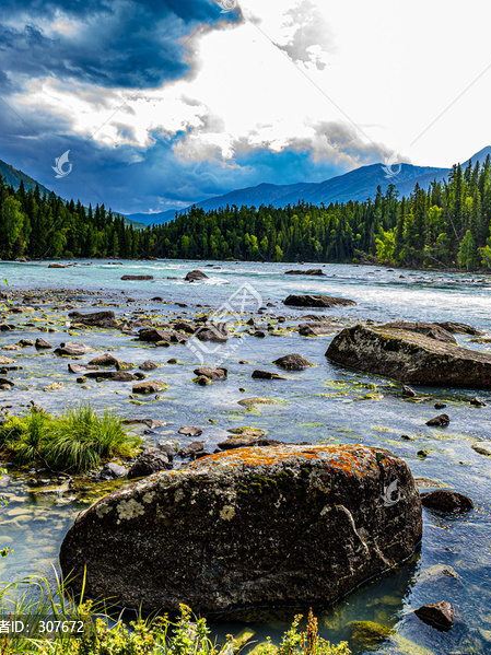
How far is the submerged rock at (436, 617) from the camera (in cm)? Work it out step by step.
Endpoints: (414, 612), (453, 612)
True size ≈ 35.5 cm
Apparent size = 453 − 414 = 39 px
Focal length ≈ 470 px
Distance from the camera = focal length × true size / apparent size = 470 × 35.5 / 39 = 427.8 cm
